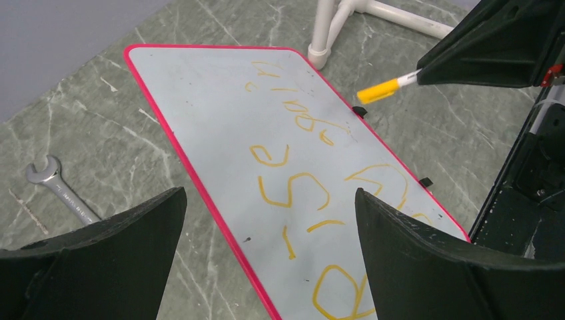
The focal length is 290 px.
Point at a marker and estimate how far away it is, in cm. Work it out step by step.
Position in the image: (383, 90)
Endpoints: (359, 99), (416, 78)
Size in the image = sqrt((416 - 359)**2 + (99 - 78)**2) = 61 px
Actual size ~ 5.5 cm
Depth = focal length * actual size / size in the image = 290 * 5.5 / 61 = 26.1 cm
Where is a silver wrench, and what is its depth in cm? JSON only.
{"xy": [48, 178], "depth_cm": 43.8}
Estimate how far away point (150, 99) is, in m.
0.301
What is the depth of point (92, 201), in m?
0.430
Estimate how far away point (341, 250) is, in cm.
27.9
